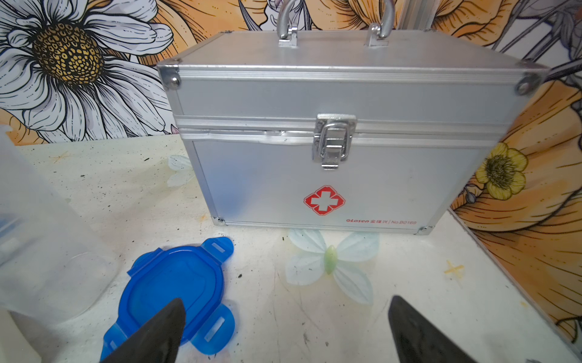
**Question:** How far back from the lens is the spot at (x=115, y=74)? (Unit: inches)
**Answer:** 14.3 in

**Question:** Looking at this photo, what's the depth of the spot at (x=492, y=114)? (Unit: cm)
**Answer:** 14.5 cm

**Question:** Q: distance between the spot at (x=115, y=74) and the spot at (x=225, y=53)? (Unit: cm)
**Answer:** 34.0 cm

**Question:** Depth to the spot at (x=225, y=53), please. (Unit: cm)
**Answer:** 16.0 cm

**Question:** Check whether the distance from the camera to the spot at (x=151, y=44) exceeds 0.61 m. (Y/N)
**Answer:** N

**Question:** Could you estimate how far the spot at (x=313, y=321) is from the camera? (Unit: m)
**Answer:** 0.181 m

